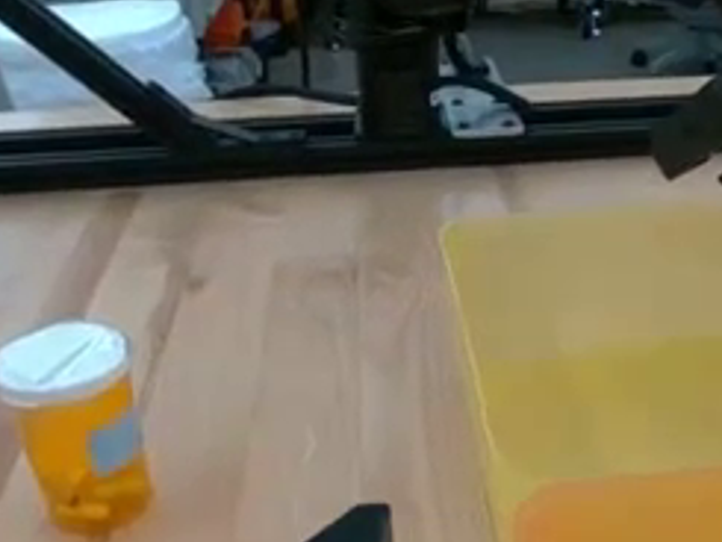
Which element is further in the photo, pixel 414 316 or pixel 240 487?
pixel 414 316

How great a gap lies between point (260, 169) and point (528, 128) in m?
0.186

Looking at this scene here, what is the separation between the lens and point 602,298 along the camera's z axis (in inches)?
16.95

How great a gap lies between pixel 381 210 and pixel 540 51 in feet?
10.946

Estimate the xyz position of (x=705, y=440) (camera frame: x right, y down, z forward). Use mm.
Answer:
(140, 68, 371)

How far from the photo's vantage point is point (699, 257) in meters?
0.424

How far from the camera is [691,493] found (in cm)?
25.5

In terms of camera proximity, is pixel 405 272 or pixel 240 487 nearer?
pixel 240 487

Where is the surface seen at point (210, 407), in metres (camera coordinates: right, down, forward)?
(-0.064, 0.061, 0.422)

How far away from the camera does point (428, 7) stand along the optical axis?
2.025 feet

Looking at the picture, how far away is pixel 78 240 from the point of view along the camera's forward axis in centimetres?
59.7

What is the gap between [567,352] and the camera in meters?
0.437

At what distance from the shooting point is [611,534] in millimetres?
260

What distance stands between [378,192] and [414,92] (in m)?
0.075

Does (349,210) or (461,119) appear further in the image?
(461,119)

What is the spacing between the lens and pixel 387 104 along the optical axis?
2.160 ft

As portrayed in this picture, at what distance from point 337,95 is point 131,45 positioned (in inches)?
58.04
